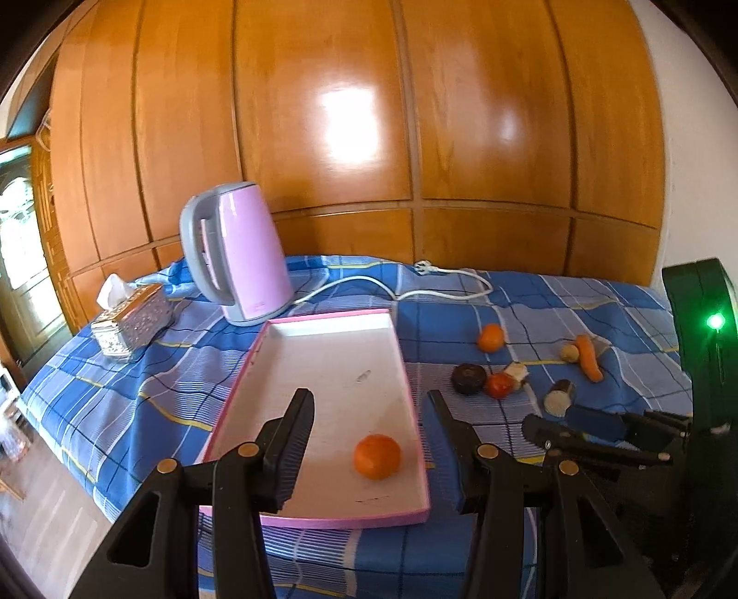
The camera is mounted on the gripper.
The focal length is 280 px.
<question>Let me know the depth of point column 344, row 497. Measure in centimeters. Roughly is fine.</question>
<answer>around 20 cm</answer>
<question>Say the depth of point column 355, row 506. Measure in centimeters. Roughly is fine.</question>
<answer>around 19 cm</answer>
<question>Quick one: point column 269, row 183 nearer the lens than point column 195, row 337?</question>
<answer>no</answer>
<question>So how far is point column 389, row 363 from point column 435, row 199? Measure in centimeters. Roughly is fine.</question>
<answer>around 39 cm</answer>
